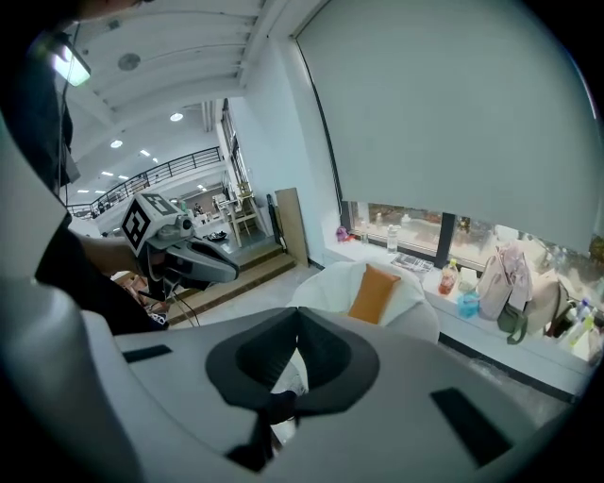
Of the point at column 358, row 132 and the point at column 251, row 168, which one is farther from the camera? Answer: That's the point at column 251, row 168.
Where in the image can you see the cushion? Answer: column 374, row 294
